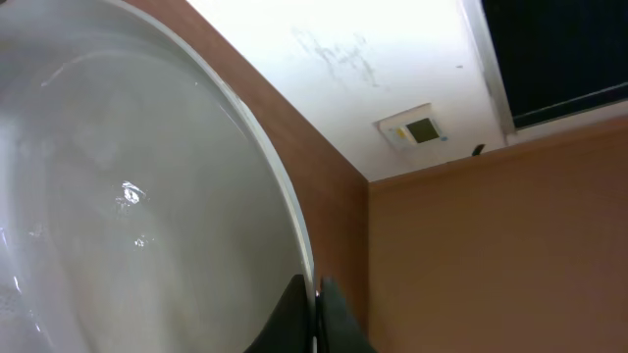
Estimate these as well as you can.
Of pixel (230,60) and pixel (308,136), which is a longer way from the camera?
pixel (308,136)

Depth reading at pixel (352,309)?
70.4 centimetres

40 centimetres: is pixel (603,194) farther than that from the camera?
yes

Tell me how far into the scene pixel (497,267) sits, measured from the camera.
68.1 centimetres

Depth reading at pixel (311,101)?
69.9 centimetres

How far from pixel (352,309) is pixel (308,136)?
40.0 centimetres

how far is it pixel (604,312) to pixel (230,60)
81.8 centimetres

